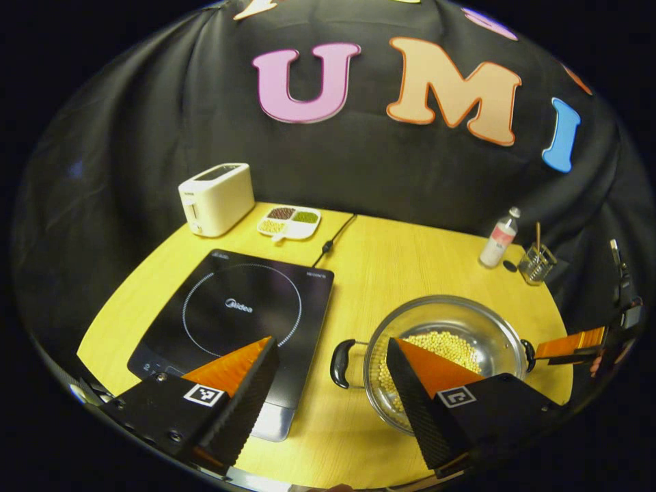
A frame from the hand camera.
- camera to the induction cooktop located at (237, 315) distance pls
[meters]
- 0.28 m
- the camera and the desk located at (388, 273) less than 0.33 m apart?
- no
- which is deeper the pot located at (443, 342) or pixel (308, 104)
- pixel (308, 104)
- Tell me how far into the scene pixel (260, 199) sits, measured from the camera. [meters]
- 0.66 m
